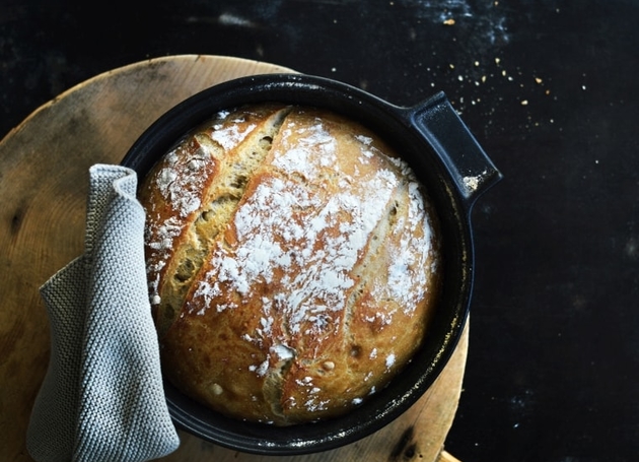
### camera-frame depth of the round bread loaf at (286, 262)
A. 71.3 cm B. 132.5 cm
A

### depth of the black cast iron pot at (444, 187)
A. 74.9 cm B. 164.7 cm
A

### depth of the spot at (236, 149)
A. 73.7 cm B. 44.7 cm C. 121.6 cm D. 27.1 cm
A

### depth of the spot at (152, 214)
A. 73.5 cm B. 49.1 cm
A

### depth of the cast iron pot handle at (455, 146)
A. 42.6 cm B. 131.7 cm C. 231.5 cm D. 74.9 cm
D

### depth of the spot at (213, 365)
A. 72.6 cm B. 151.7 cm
A

